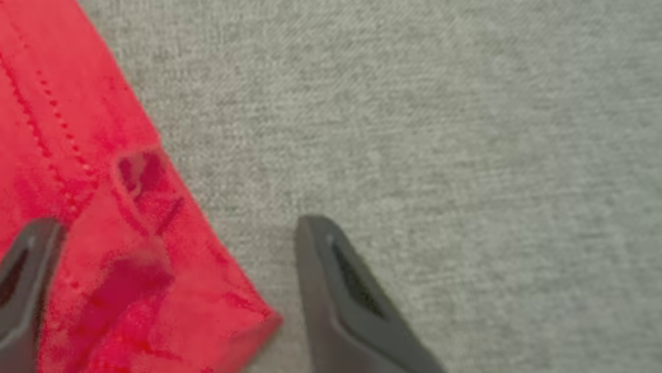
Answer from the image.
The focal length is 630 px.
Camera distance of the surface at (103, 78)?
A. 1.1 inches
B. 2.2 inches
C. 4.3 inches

C. 4.3 inches

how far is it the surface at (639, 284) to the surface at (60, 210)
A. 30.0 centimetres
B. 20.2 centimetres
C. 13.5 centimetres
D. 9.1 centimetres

D. 9.1 centimetres

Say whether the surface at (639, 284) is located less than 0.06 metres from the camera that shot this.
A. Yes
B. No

B. No

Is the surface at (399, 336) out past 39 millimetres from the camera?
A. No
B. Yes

B. Yes

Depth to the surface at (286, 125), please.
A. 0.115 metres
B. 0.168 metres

A. 0.115 metres

